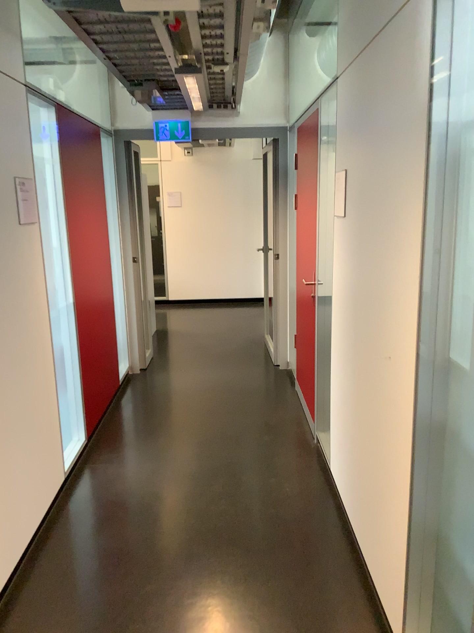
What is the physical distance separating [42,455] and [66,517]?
15.7 inches

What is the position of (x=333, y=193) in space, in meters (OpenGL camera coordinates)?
(0.52, 0.62, -2.80)

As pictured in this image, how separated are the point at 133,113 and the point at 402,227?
355 centimetres

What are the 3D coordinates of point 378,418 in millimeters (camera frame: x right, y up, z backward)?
(534, -407, -1976)

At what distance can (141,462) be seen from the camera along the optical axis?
3.24 metres

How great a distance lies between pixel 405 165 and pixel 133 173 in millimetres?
3563

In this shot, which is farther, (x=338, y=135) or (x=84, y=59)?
(x=84, y=59)

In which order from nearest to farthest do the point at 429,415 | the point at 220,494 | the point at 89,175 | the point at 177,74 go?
1. the point at 429,415
2. the point at 220,494
3. the point at 177,74
4. the point at 89,175

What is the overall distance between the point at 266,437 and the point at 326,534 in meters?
1.07

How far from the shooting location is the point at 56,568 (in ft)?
7.64

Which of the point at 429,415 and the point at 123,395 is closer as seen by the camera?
the point at 429,415

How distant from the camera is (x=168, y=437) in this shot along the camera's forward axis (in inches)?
140

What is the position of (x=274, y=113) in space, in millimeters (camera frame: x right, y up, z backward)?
(328, 1683, -4520)

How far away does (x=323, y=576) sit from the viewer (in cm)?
224

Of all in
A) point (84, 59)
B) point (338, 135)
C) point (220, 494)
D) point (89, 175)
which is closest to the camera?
point (338, 135)

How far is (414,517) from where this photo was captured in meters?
1.65

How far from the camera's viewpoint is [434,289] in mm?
1496

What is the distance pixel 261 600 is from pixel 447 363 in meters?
1.29

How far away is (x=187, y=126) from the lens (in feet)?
14.7

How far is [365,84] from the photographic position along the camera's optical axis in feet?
6.62

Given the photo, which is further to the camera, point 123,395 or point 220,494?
point 123,395

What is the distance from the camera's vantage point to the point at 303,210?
12.6ft

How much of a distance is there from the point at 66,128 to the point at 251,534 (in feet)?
8.52
